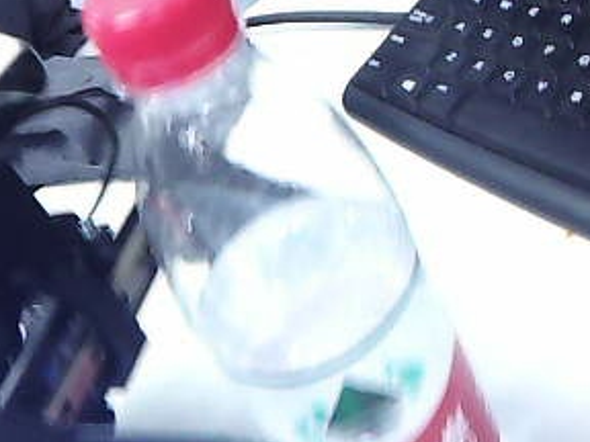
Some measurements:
| the spot at <572, 408> vs the spot at <398, 11> nearer | The spot at <572, 408> |
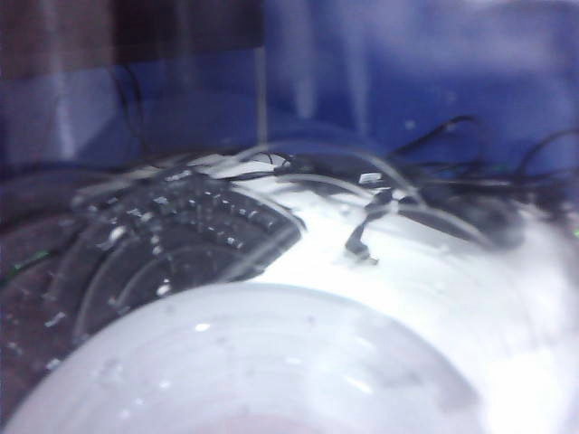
| the spot at <530, 267> vs the spot at <4, 27> nearer | The spot at <4, 27> |
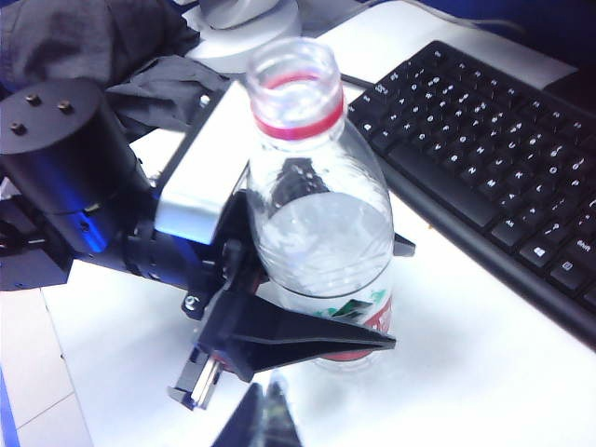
| the spot at <507, 251> vs the spot at <419, 164> nearer | The spot at <507, 251> |
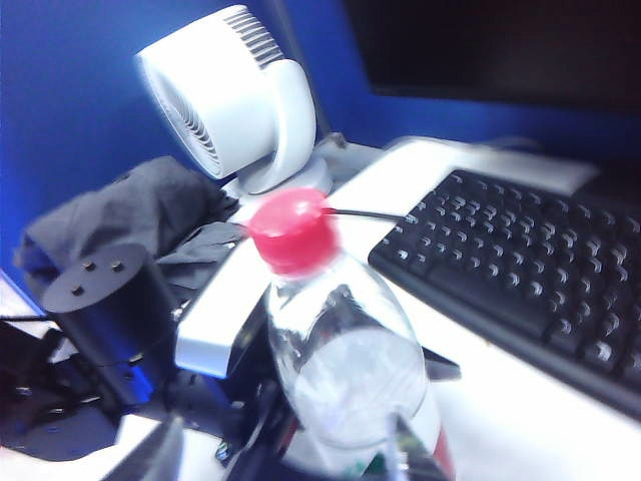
| the spot at <47, 222> vs the spot at <37, 388> nearer | The spot at <37, 388> |
